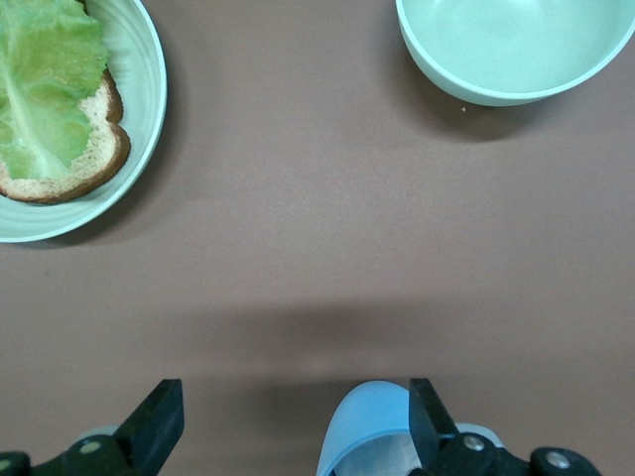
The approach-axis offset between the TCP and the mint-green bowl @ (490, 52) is 10.4 cm.
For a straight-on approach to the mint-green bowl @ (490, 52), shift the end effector 12.2 cm to the right and 18.0 cm up.
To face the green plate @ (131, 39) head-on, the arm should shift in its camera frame up.
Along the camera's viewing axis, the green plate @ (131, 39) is 26.4 cm out.
